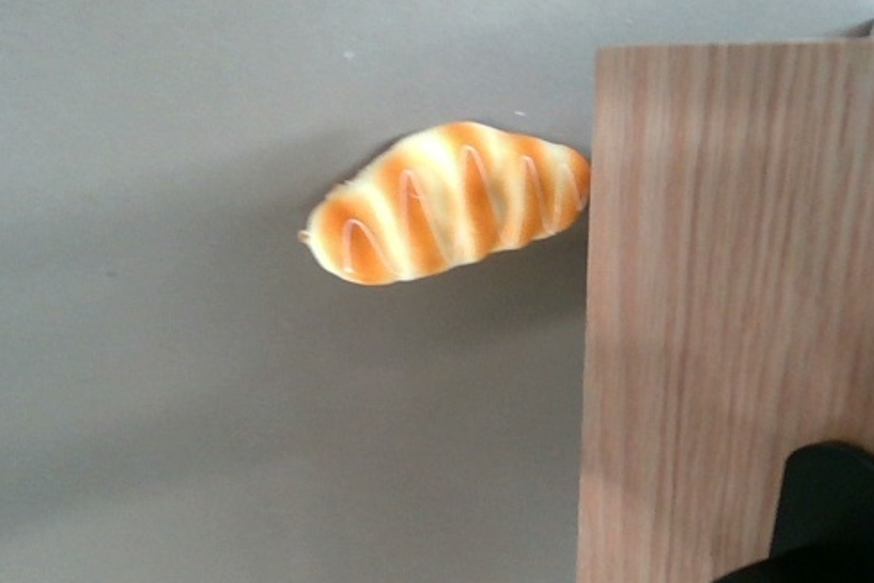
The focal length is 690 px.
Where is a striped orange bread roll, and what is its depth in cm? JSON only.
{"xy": [445, 204], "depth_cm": 29.8}
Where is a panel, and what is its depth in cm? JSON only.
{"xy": [817, 259], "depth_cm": 12.0}
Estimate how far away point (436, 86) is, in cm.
31.7
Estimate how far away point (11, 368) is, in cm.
30.0
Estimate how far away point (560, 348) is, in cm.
39.1
